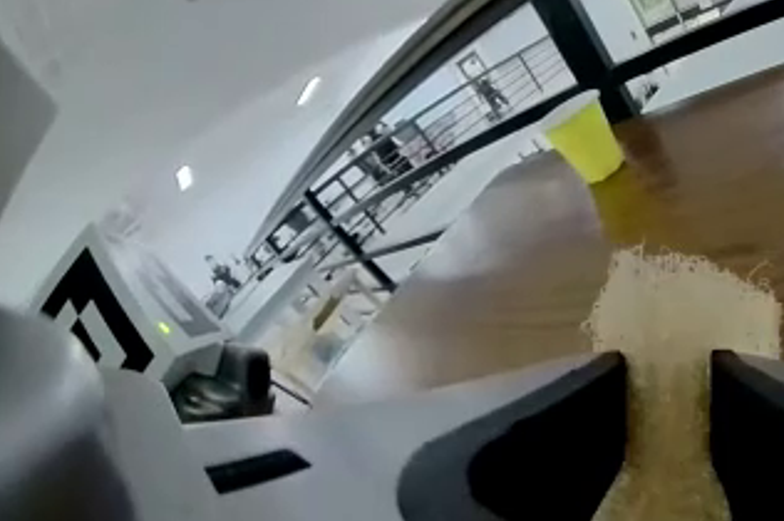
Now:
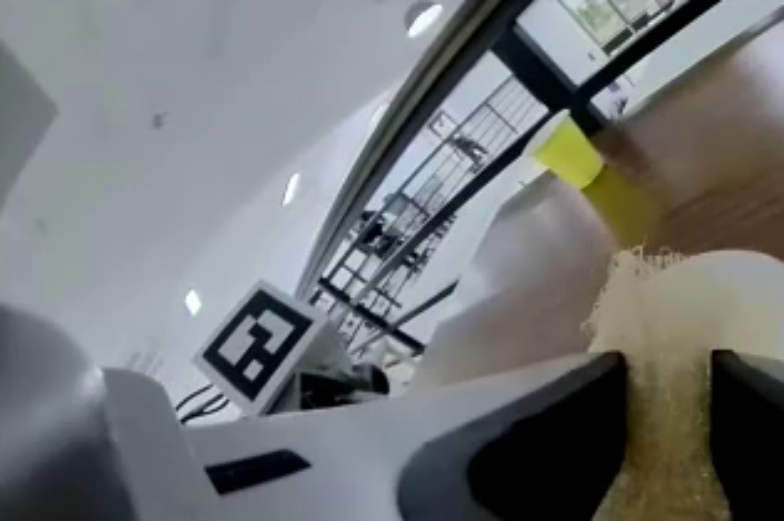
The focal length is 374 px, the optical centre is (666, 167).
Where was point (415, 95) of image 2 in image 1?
[443, 29]
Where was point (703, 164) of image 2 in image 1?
[743, 203]
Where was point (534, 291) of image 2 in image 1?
[508, 289]
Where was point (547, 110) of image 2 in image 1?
[576, 82]
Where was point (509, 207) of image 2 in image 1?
[511, 174]
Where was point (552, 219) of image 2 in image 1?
[554, 203]
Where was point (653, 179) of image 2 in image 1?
[677, 200]
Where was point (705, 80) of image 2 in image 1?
[760, 97]
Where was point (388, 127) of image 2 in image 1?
[407, 56]
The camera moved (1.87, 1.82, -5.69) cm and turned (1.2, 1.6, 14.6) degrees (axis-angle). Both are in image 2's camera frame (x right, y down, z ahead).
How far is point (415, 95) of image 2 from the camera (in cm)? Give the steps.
Same point in image 1: (443, 29)
Lens distortion: too large to triangulate
Depth by eye: about 62.5 cm
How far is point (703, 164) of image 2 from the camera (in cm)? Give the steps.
Same point in image 1: (743, 203)
Lens distortion: small
With the camera's turn undone = (743, 203) rotated by (-1.2, -1.6, -14.6) degrees = (740, 191)
Disparity in x = 740 - 703 = 37 px
Pixels from centre = 740 - 666 = 74 px
Depth = (focal length * move right - pixels from centre * move ahead) / disparity = (374 * 1.87 - 74 * (-5.69)) / 37 = (699.38 - (-421.06)) / 37 = 1120.44 / 37 = 30.3 cm
